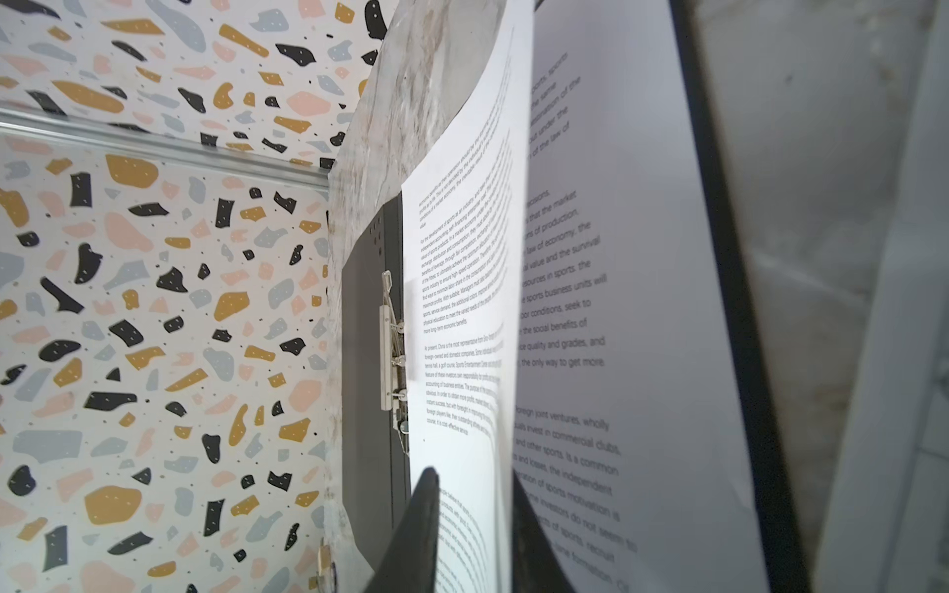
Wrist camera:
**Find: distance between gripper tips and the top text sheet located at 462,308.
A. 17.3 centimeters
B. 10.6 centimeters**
B.

